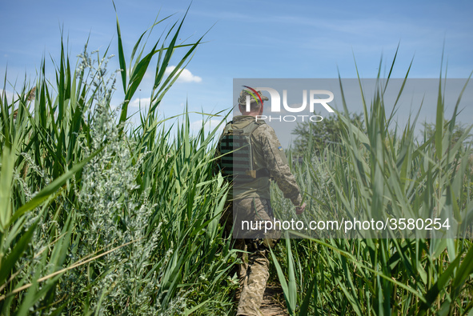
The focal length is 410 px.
How far is the military cap from where the picture was taken? I need it in meters. Number only. Answer: 3.20
Where along the depth axis is the spot at (74, 186), counting from the camera? I need it in meters. Number only. Answer: 1.70
What's the depth of the camouflage uniform in this frame? I need it in meters. Number only. Answer: 3.01
Checking: how far is the spot at (95, 223) from the military cap seen at (251, 97)? I need it in meters. Number only. Answer: 1.89
Please determine how far apart the spot at (245, 215) and the camouflage uniform seen at (257, 210) are. I need it in meters. Number only. Answer: 0.10
